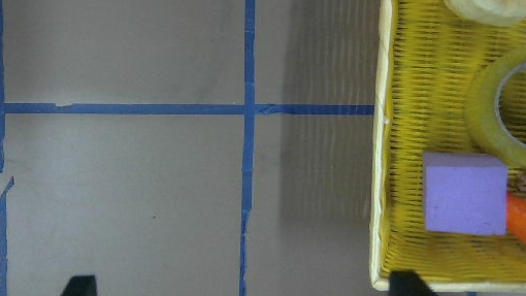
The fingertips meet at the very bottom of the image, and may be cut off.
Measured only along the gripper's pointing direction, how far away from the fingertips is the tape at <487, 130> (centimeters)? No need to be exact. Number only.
26

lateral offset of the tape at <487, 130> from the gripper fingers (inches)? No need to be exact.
right by 9

